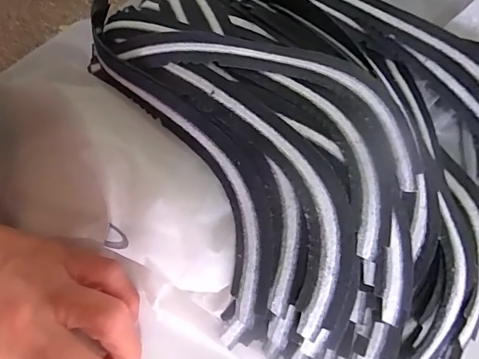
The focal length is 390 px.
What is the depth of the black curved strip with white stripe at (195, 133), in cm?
19.6
